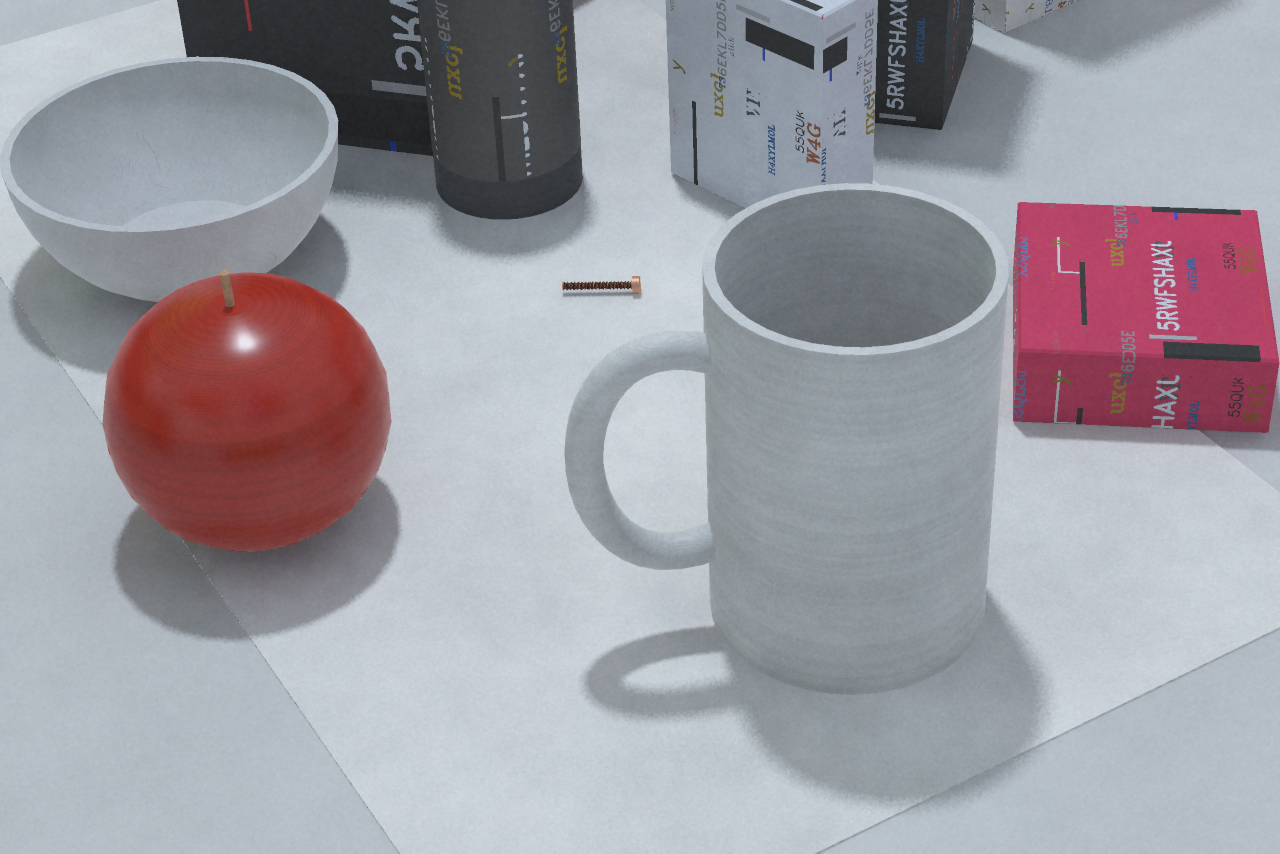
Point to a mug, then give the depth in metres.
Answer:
[830, 434], 0.568 metres

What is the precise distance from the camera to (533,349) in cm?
74.4

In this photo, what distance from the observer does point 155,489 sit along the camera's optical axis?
63.8 cm

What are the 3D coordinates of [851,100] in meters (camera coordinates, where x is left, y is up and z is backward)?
(-0.067, 0.103, -0.761)

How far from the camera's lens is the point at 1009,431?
2.307 ft

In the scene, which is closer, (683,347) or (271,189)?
(683,347)

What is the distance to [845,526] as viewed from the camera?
585mm

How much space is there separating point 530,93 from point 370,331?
0.309 ft

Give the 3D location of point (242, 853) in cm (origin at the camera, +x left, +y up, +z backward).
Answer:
(9.7, -10.4, -58.5)

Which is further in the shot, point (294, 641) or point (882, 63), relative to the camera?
point (882, 63)

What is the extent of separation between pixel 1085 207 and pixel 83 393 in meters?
0.314

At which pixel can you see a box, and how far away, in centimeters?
[1142, 318], 70.0 centimeters

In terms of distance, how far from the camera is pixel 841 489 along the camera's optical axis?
578 mm

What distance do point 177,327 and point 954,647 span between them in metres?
0.221

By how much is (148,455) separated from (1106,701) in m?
0.257

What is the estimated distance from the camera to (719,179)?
31.65 inches

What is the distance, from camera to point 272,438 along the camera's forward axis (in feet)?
2.059

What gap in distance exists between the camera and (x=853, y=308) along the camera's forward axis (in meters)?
0.631

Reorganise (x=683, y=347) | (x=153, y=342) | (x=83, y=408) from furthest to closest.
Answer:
1. (x=83, y=408)
2. (x=153, y=342)
3. (x=683, y=347)
